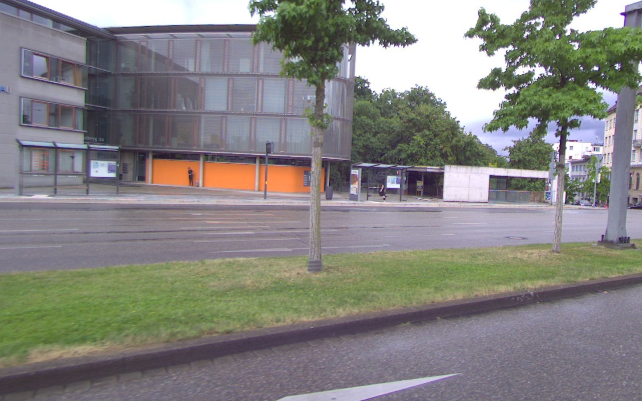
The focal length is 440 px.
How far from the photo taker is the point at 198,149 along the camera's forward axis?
3994cm

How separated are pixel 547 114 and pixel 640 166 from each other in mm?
76368

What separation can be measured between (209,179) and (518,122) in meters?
34.9

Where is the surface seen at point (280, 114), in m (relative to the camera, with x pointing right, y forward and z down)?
(-3.34, 37.36, -7.05)

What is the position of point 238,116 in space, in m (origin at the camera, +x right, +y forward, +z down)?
(-7.11, 38.48, -6.96)

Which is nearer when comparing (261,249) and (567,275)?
(567,275)

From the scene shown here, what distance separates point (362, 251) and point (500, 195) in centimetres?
3403

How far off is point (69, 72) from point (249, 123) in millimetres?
14033

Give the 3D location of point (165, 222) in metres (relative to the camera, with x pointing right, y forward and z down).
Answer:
(-5.37, 15.83, 0.75)

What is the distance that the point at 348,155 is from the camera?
39089 mm

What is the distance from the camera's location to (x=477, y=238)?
13.6 metres

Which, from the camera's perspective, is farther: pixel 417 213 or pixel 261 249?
pixel 417 213

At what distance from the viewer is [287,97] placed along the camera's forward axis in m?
37.7

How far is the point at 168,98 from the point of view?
3977 centimetres

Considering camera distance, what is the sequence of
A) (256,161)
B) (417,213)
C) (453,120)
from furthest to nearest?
(453,120)
(256,161)
(417,213)

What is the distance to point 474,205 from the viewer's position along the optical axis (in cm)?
3151

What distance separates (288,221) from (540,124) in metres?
10.2

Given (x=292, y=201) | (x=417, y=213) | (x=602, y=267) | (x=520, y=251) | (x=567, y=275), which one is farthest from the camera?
(x=292, y=201)

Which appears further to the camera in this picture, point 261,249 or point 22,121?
point 22,121

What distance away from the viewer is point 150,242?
1150cm

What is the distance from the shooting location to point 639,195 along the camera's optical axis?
68.8m

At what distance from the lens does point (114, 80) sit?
136 ft

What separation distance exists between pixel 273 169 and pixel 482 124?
101 feet
